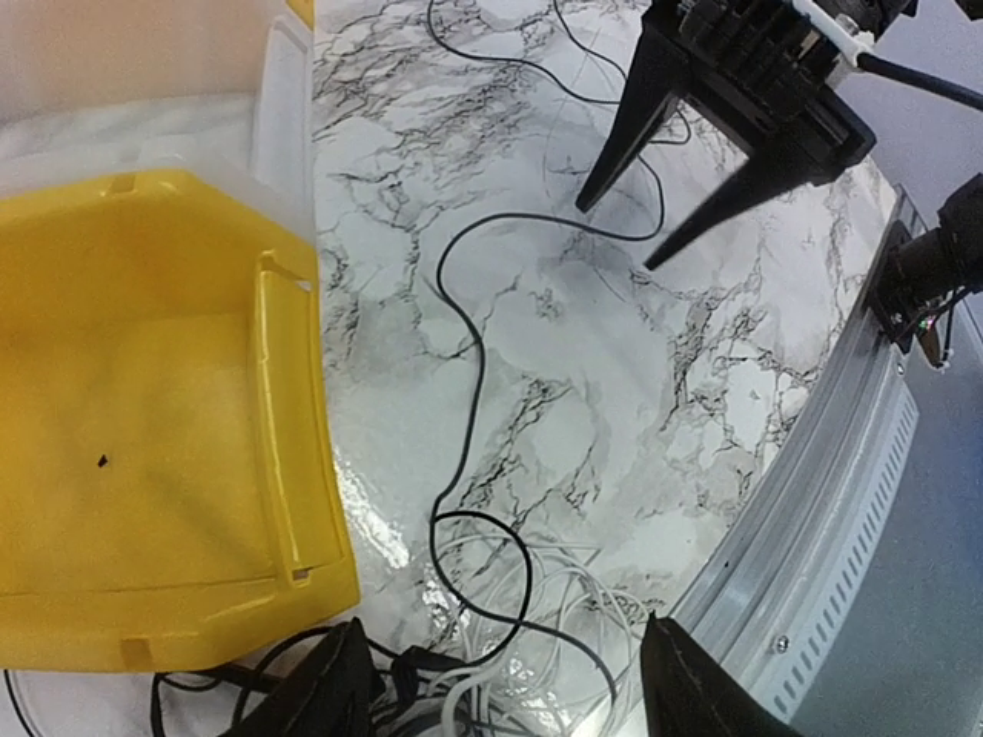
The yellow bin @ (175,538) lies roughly 12.7 centimeters from the fingertips.
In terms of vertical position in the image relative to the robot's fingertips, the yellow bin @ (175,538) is further up.
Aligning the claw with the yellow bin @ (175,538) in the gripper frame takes 11.3 centimeters to the left and 2.5 centimeters down.
